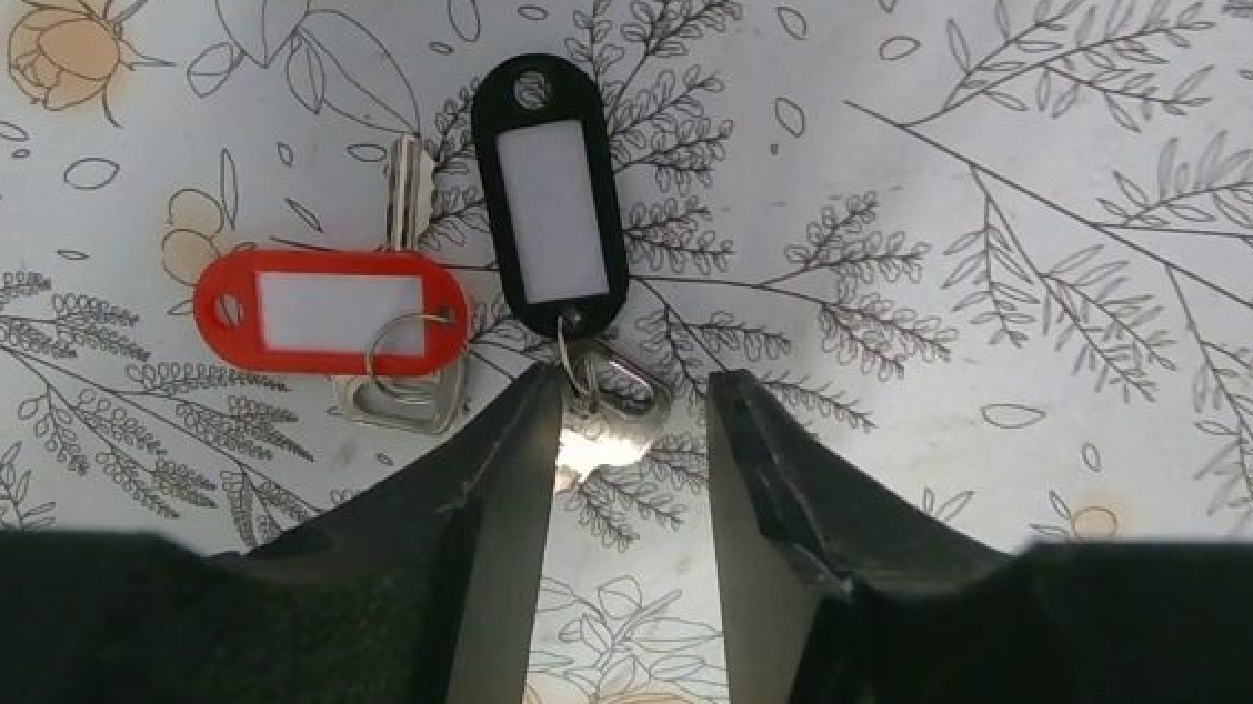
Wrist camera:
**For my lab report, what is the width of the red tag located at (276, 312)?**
2.2 centimeters.

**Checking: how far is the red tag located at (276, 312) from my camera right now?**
15.1 centimeters.

